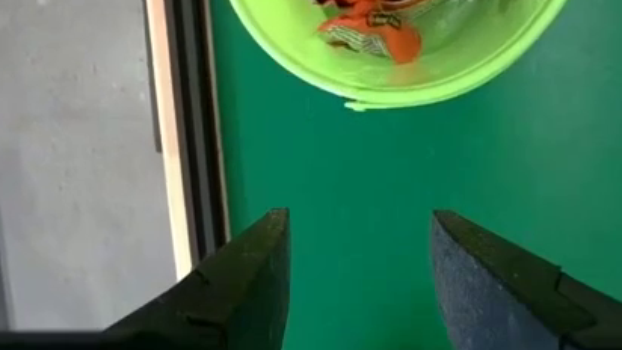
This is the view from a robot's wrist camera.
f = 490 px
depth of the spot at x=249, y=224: 34.7 cm
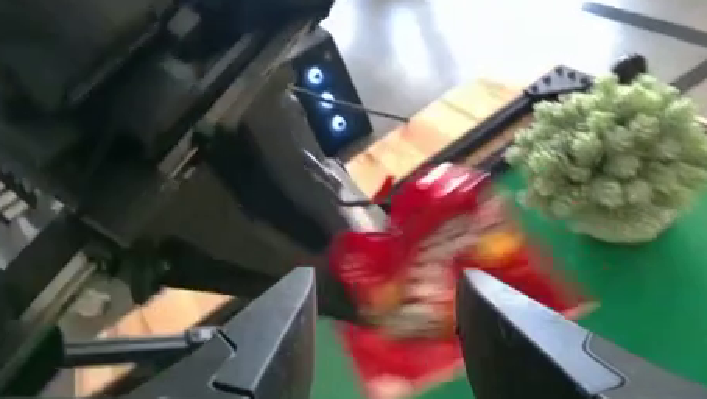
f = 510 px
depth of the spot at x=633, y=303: 42.6 cm
